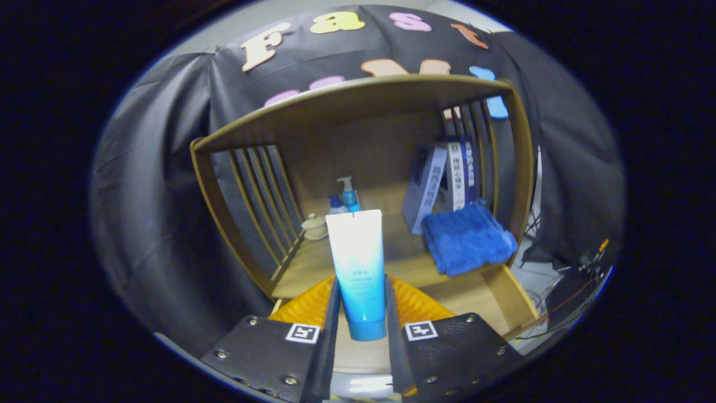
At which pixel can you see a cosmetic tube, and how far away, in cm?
(358, 268), 12.0 cm

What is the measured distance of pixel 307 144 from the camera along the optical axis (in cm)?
54.3

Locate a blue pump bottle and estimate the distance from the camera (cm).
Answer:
[348, 196], 53.7 cm

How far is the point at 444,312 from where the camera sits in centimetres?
7.6

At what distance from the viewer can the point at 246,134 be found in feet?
0.835

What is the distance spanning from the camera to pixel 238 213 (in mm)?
629

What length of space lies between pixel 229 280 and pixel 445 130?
42.03 inches

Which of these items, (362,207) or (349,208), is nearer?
(349,208)

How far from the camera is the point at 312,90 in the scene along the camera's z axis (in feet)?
0.578

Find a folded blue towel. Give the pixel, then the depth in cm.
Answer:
(467, 237), 32.4 cm

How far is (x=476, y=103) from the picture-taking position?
0.276 m

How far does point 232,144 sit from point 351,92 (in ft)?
0.859

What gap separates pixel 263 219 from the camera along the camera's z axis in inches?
16.12

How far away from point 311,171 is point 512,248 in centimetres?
61.0

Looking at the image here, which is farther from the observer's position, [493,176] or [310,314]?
[493,176]

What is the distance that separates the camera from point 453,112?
393 mm

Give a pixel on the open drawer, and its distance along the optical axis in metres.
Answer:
[498,296], 0.296 metres

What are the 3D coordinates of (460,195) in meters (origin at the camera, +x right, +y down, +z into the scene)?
(0.249, -0.039, 0.420)

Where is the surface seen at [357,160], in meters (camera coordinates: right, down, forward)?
(-0.015, -0.176, 0.568)

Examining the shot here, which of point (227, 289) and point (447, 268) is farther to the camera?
point (227, 289)

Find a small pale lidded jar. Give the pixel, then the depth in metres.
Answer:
(314, 226), 0.547 metres

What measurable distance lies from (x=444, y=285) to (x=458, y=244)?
18.7 cm
